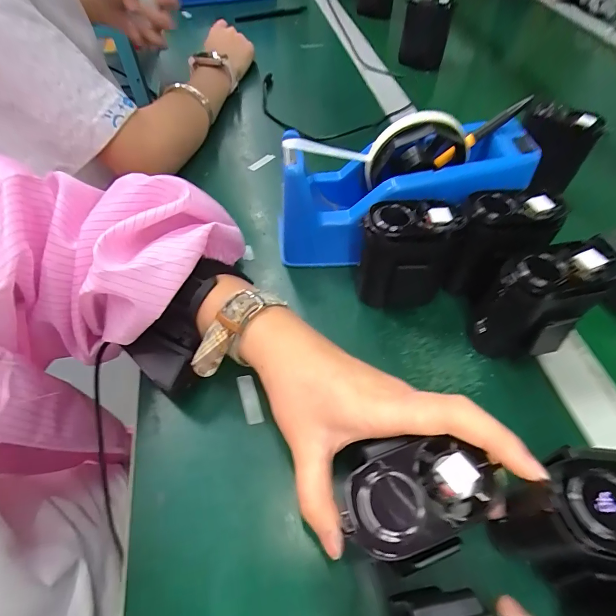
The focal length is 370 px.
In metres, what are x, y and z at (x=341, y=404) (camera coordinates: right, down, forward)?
(0.017, 0.048, 0.186)

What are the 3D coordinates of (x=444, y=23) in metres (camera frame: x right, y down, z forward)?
(0.203, -0.420, 0.549)

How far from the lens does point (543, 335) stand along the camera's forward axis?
0.24 meters

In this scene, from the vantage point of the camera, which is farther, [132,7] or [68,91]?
[132,7]

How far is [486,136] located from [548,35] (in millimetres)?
818

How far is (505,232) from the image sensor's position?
26.2 cm

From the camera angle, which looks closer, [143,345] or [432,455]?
[432,455]

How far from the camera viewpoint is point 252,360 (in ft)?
0.72

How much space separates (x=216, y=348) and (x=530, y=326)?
0.20 meters

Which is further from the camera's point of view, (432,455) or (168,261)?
(168,261)

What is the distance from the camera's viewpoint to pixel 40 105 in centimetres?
31.3

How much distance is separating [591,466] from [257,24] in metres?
0.81

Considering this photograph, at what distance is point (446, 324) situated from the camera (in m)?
0.30

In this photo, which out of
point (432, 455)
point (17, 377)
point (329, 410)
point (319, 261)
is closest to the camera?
point (432, 455)

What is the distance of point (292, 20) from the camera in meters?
0.76

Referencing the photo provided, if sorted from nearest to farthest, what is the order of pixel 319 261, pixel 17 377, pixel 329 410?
pixel 329 410 < pixel 17 377 < pixel 319 261

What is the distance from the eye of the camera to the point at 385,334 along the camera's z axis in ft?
0.97

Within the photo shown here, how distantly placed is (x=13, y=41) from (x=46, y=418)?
286 millimetres

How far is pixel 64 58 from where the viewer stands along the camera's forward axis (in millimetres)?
311

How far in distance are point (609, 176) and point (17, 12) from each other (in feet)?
4.17

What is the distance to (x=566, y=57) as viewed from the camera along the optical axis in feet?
2.90

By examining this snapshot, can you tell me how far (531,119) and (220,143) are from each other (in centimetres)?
34.5

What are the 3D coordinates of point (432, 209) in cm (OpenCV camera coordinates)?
(8.5, -6.7, 25.4)
